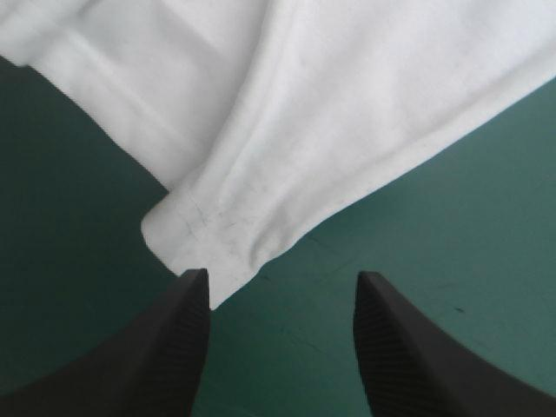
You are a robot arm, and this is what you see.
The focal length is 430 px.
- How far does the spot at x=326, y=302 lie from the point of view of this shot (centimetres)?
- 18.5 centimeters
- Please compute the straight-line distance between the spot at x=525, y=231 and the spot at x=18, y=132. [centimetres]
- 21.0 centimeters
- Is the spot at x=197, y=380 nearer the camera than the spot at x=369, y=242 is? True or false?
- true
